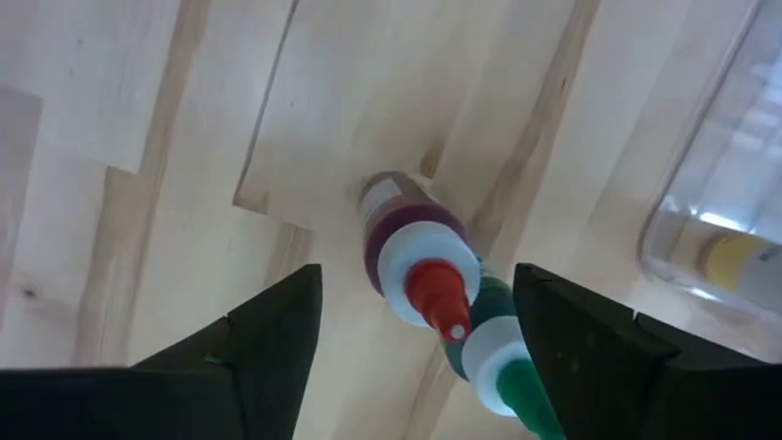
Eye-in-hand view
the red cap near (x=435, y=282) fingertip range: 0.5 inches
